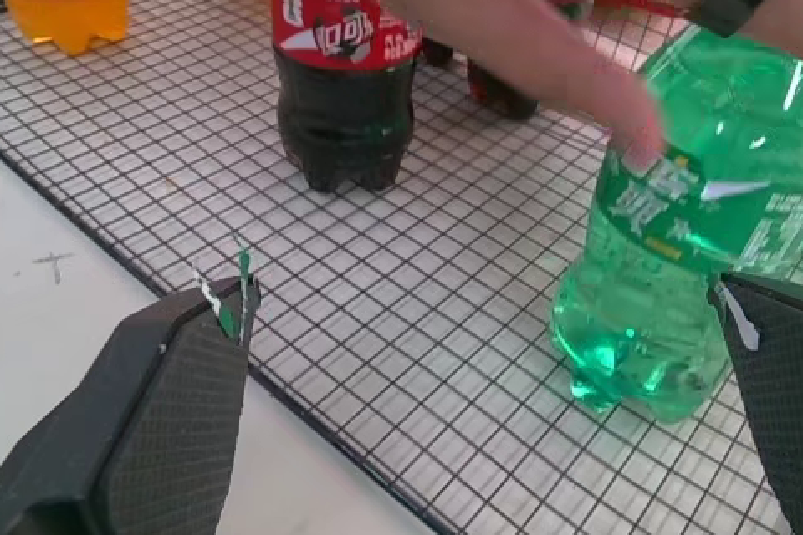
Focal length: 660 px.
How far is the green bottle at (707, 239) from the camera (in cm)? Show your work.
Actual span ≈ 5.4 cm
Endpoints: (594, 191), (779, 270)
Span in pixels = √((779 - 594)² + (270 - 191)²) = 201 px
Distance = focal length · actual span / span in pixels = 660 · 5.4 / 201 = 17.7 cm
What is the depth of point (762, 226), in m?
0.167
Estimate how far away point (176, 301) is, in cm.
8.4
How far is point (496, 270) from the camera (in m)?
0.287
